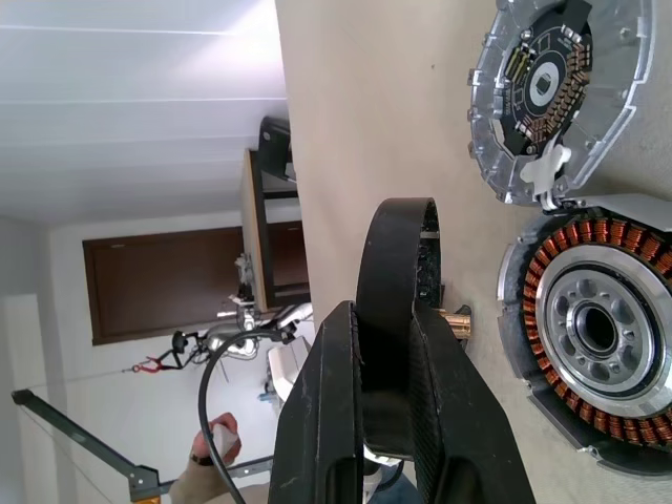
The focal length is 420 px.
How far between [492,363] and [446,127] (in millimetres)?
145

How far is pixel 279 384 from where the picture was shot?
0.259 m

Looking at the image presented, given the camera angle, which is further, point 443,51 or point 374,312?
point 443,51

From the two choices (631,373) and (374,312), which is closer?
(374,312)

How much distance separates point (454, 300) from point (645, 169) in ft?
0.474

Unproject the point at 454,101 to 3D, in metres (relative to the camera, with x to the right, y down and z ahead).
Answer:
(0.072, -0.090, 0.249)

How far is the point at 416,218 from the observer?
102 mm

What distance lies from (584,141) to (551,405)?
0.103 m

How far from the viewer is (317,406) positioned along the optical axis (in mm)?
66

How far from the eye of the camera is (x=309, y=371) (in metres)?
0.074

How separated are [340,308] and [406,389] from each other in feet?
0.073

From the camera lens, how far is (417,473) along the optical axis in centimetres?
7.1

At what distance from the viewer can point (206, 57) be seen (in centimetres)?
104.5

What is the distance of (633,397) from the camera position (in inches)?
5.28

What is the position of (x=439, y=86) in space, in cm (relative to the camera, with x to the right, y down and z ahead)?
(6.7, -10.5, 26.3)

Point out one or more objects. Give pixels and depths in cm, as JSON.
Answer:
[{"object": "spoked rotor", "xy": [398, 236], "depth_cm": 9.9}]

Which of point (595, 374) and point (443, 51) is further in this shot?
point (443, 51)

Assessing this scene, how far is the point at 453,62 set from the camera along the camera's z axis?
0.803 feet
